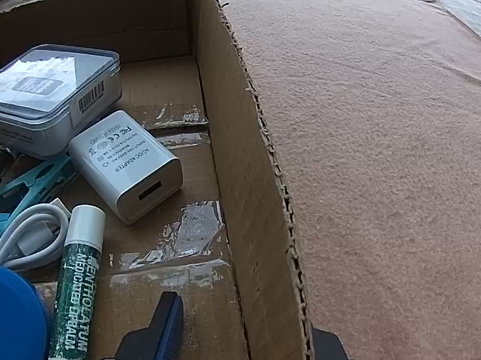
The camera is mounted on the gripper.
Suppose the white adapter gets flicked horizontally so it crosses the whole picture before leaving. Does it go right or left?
right
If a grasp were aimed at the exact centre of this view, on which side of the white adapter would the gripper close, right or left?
right
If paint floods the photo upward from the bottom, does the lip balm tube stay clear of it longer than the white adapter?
no
